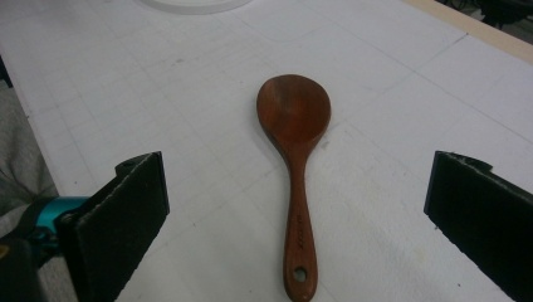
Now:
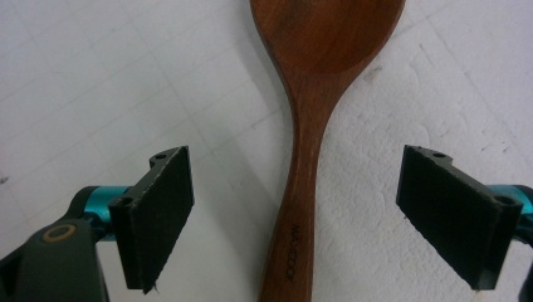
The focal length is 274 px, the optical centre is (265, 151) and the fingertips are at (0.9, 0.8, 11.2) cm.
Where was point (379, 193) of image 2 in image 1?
[343, 203]
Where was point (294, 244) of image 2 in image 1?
[300, 226]
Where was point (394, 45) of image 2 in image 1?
[332, 132]
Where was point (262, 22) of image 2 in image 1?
[265, 124]
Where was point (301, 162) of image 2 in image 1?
[295, 183]
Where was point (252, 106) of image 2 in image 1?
[263, 165]
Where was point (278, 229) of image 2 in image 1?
[289, 220]
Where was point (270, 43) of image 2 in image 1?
[270, 133]
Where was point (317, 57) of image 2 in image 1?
[295, 136]
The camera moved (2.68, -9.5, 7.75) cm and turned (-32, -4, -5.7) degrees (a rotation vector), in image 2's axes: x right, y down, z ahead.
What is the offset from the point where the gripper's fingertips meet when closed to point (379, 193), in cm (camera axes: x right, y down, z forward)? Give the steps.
Match in image 1: (343, 203)
Lens distortion: small
Without the rotation = (343, 203) rotated by (32, 4, 5.7) degrees = (371, 54)
Shift in y = 54 − 193 = -139 px
Pixels from centre = 54 − 151 = -97 px
Depth = (focal length × move down − pixels from centre × move ahead) / shift = (274 × (-9.5) − (-97) × 7.75) / (-139) = (-2603 − (-751.75)) / (-139) = -1851.25 / (-139) = 13.3 cm
Right of the camera = (x − centre x) × depth / focal length = (379 − 265) × 13.3 / 274 = 5.5 cm
Down from the camera = (y − centre y) × depth / focal length = (193 − 151) × 13.3 / 274 = 2.0 cm
From the fingertips = (right, down, depth) − fingertips = (5.5, 2.0, 13.3) − (0.9, 0.8, 11.2) = (4.6, 1.2, 2.1) cm
Would closing now pinch that exact spot? no
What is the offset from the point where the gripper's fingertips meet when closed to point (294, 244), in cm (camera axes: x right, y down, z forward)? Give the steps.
Match in image 1: (300, 226)
Lens distortion: small
Without the rotation = (300, 226) rotated by (32, 4, 5.7) degrees = (320, 73)
Shift in y = 73 − 244 = -171 px
Pixels from centre = 73 − 151 = -78 px
Depth = (focal length × move down − pixels from centre × move ahead) / shift = (274 × (-9.5) − (-78) × 7.75) / (-171) = (-2603 − (-604.5)) / (-171) = -1998.5 / (-171) = 11.7 cm
Right of the camera = (x − centre x) × depth / focal length = (294 − 265) × 11.7 / 274 = 1.2 cm
Down from the camera = (y − centre y) × depth / focal length = (244 − 151) × 11.7 / 274 = 4.0 cm
From the fingertips = (right, down, depth) − fingertips = (1.2, 4.0, 11.7) − (0.9, 0.8, 11.2) = (0.3, 3.2, 0.5) cm
Would closing now pinch that exact spot? no
